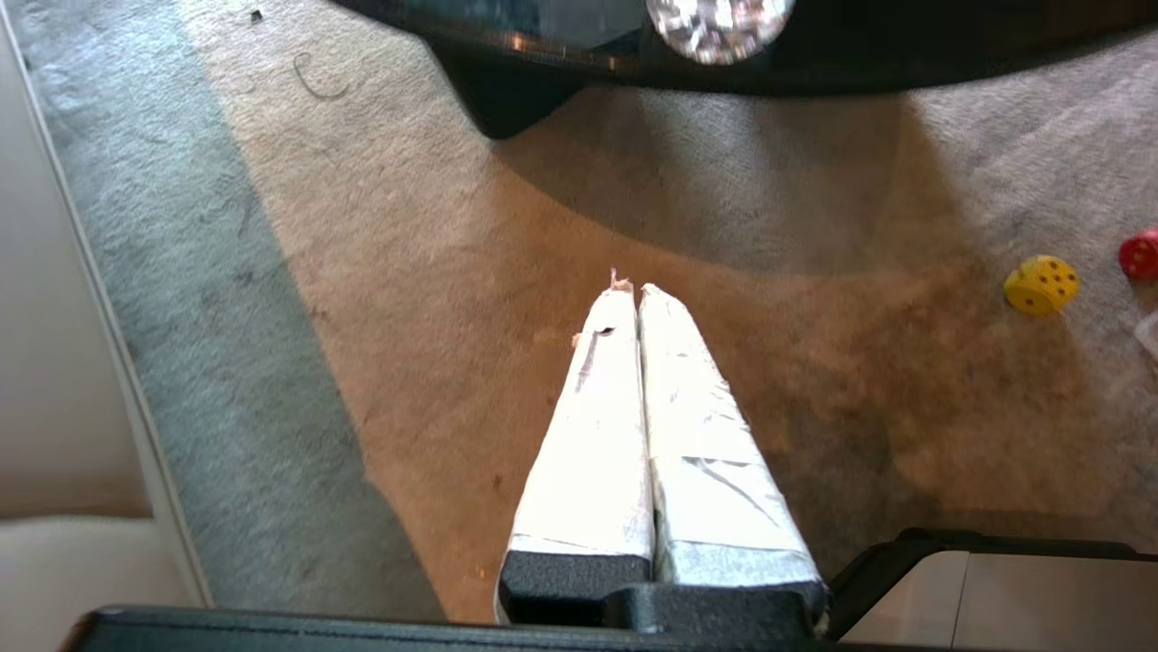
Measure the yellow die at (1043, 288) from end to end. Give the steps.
Physical size ≈ 6.1 cm
Edge pixels: (1022, 264), (1061, 308)
Apparent size = √((1061 - 1022)² + (308 - 264)²) = 59 px
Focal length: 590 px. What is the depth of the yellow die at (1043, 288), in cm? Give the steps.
Distance = focal length · physical size / apparent size = 590 · 6.1 / 59 = 61.0 cm
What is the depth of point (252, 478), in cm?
65.3
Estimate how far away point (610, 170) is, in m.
0.745
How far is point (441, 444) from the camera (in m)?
0.660
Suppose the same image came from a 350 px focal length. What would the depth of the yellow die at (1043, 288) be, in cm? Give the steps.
Distance = focal length · physical size / apparent size = 350 · 6.1 / 59 = 36.2 cm
